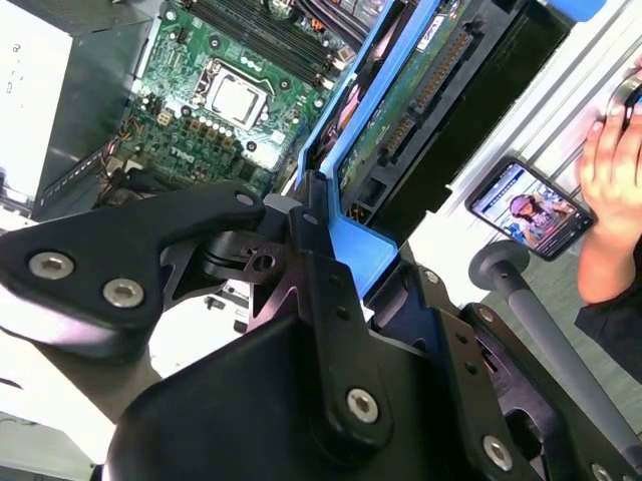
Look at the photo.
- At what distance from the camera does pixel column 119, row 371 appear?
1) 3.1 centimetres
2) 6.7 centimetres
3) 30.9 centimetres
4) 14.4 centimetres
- 2)
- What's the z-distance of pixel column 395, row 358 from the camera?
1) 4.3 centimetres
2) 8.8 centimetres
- 2)
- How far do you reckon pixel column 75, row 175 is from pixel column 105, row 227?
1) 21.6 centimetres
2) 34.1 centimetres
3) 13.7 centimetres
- 2)
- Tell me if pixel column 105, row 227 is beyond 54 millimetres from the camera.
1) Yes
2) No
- 1)
